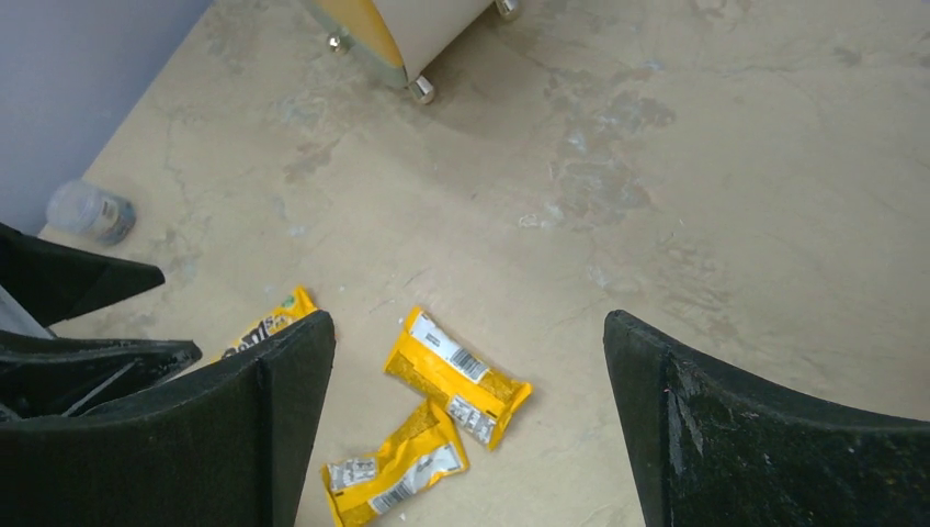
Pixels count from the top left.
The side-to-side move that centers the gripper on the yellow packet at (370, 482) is 8.1 cm to the left.
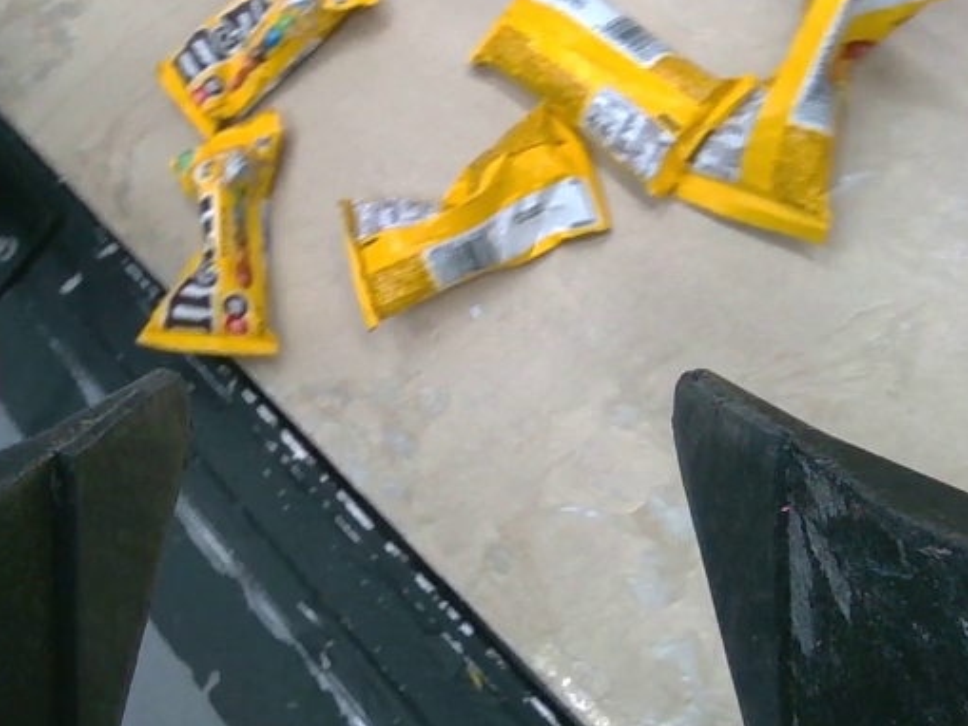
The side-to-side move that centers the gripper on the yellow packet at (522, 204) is 3.8 cm to the right.
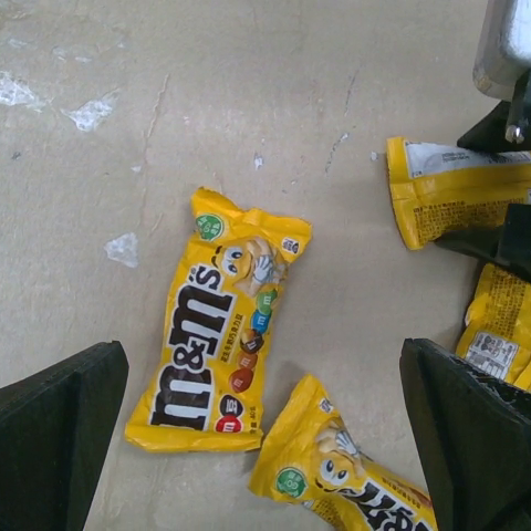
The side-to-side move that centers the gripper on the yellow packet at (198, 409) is 3.5 cm to the left.
